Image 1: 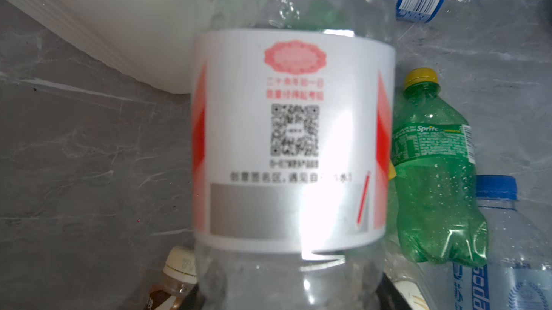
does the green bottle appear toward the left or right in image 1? right
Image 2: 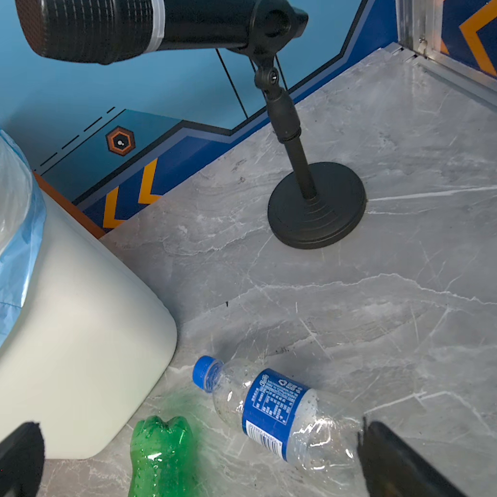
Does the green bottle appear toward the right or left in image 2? left
